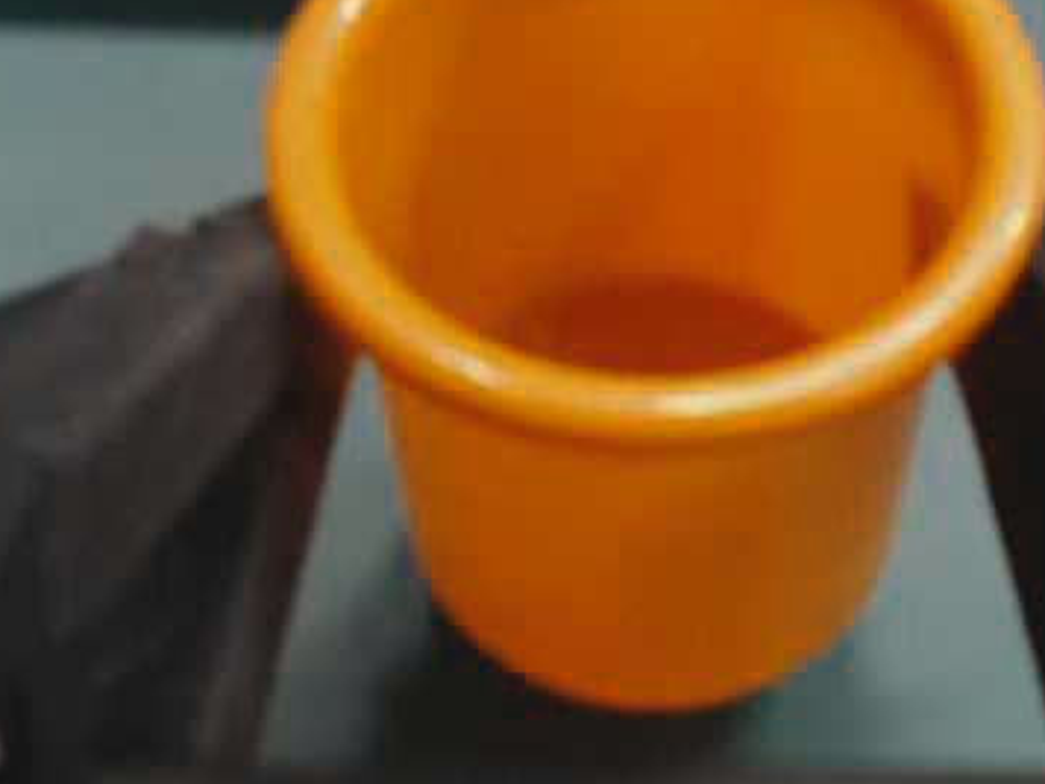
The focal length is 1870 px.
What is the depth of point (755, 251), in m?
0.17
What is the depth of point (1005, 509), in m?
0.15
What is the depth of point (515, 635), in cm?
15.5
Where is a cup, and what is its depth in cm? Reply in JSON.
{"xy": [661, 133], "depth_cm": 16.3}
